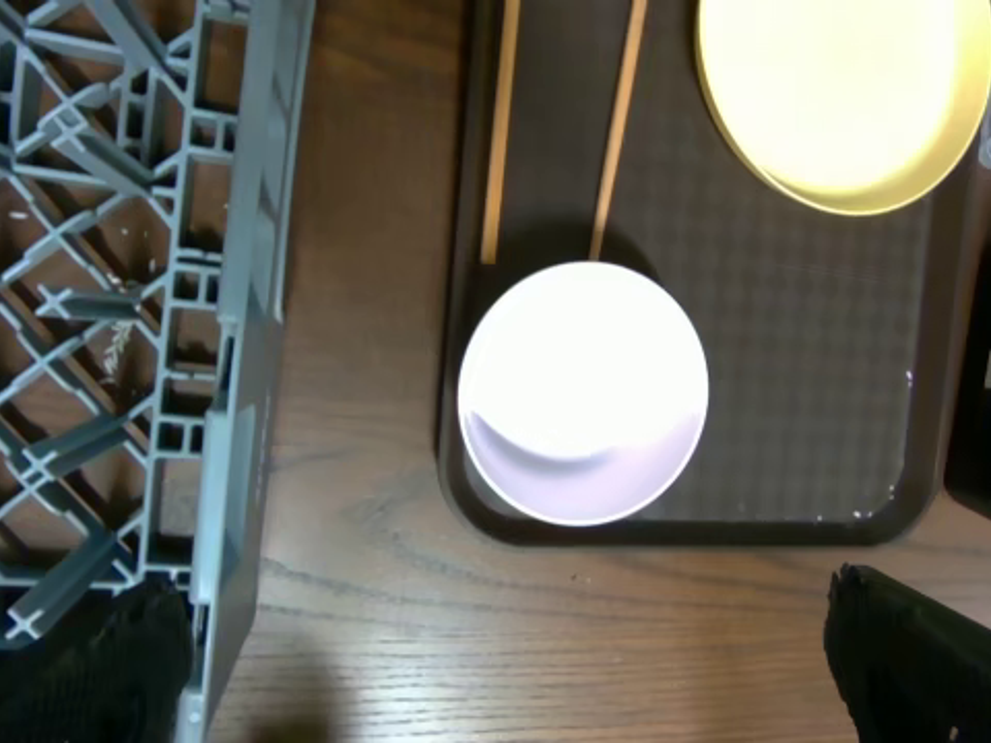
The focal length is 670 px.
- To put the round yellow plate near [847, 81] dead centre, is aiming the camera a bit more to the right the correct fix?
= yes
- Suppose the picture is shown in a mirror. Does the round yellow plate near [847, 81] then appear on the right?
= no
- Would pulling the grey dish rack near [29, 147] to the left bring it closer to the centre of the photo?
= no
